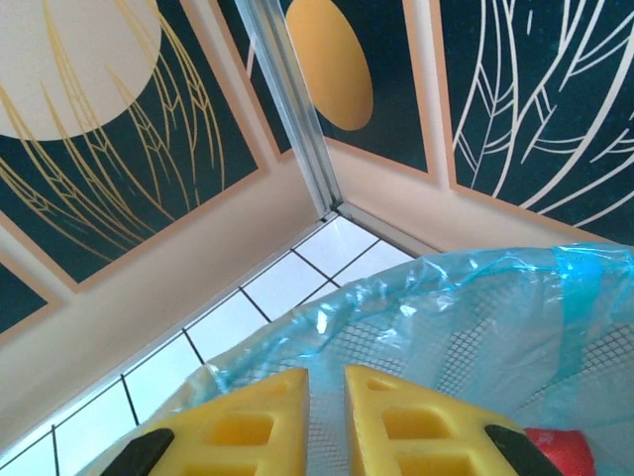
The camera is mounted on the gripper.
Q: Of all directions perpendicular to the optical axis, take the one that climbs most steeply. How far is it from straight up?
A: 39°
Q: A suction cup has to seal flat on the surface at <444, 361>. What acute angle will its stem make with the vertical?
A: 84°
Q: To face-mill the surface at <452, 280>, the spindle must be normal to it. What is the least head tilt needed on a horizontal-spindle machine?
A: 41°
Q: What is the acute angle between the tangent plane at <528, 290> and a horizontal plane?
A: 72°
